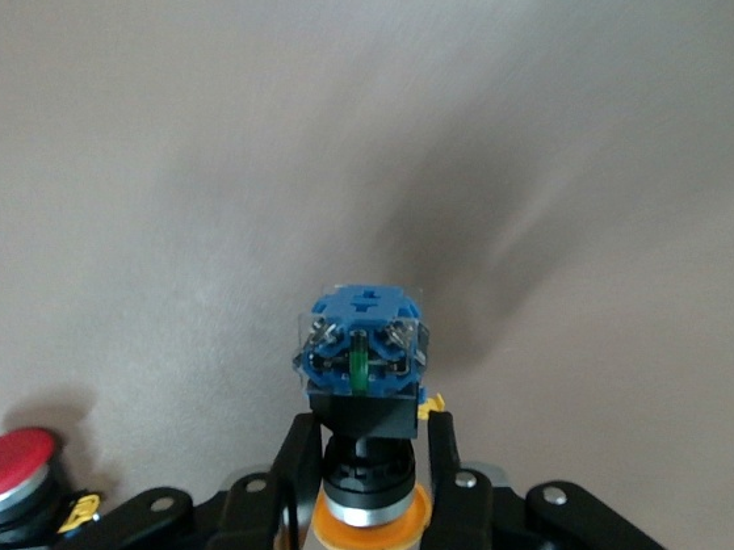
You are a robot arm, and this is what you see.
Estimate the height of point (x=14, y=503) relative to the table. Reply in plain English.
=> Point (x=14, y=503) is 2.9 cm above the table.
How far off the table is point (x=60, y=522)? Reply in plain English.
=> Relative to the table, the height of point (x=60, y=522) is 1.9 cm.
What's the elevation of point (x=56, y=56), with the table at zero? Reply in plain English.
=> Relative to the table, the height of point (x=56, y=56) is 0.0 cm.
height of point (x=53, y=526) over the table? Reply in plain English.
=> Point (x=53, y=526) is 2.1 cm above the table.
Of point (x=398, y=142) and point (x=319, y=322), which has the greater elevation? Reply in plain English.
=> Of point (x=398, y=142) and point (x=319, y=322), point (x=319, y=322) is higher.
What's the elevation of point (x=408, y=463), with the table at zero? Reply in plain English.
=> Point (x=408, y=463) is 6.0 cm above the table.
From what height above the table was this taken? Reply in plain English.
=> The lens's height over the table is 18.6 cm.
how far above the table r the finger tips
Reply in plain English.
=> To bring its tips level with the table, the hand must descend 5.0 cm.
